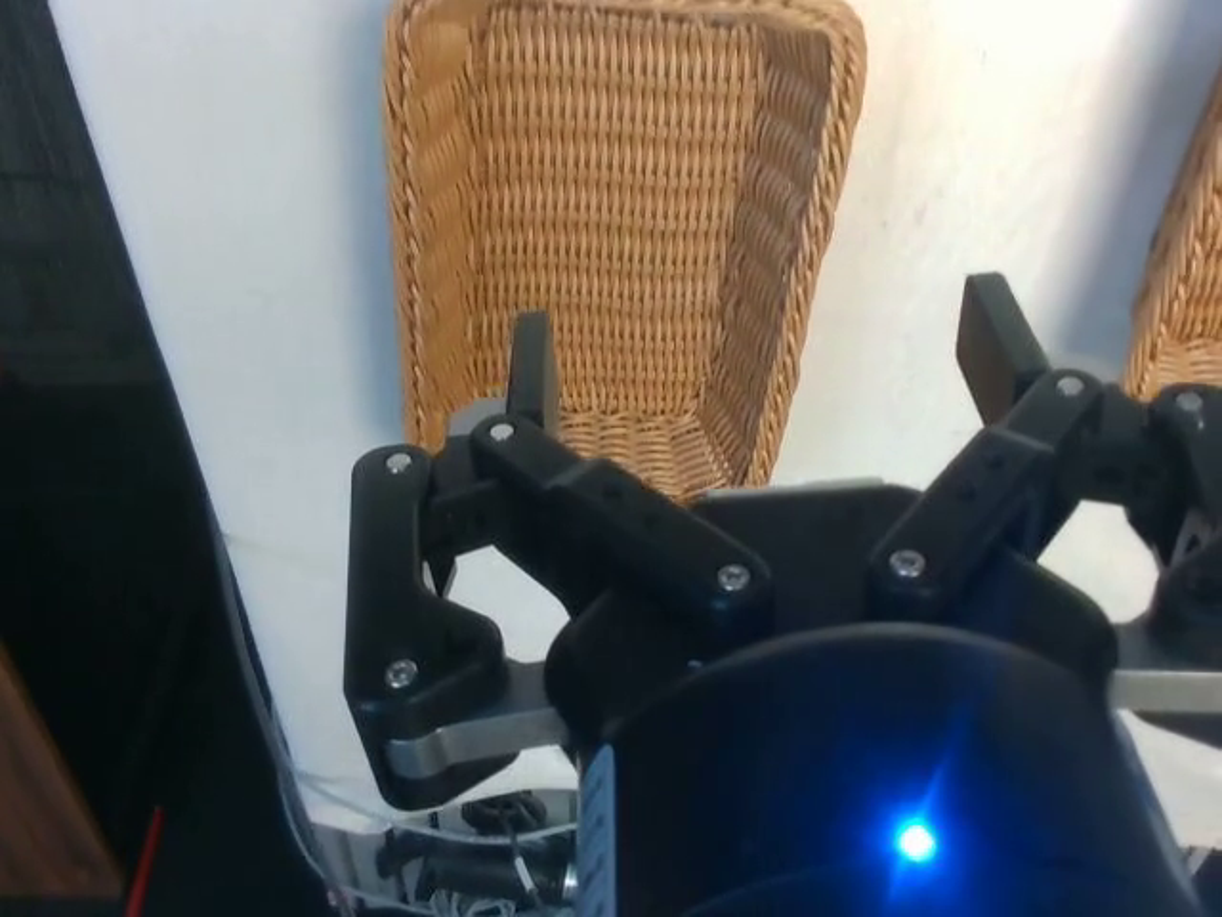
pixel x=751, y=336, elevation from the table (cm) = 3.9
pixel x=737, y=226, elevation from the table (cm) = 1.5
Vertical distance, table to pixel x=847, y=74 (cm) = 6.1
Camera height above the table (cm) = 52.3
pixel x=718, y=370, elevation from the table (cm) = 1.7
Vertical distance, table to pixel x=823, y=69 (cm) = 5.4
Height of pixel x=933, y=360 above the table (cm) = 0.0
